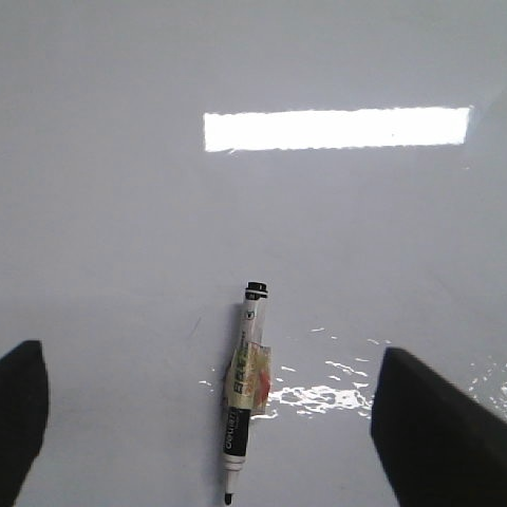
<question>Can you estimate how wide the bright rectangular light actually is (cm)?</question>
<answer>3.0</answer>
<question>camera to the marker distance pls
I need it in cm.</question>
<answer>34.2</answer>
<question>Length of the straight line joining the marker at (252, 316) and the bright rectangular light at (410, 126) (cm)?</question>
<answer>19.9</answer>
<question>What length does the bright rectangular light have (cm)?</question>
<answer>20.6</answer>
